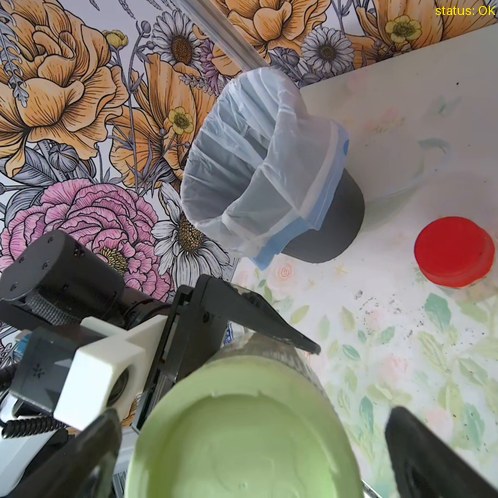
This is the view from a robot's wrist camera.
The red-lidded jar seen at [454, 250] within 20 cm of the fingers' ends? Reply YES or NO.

NO.

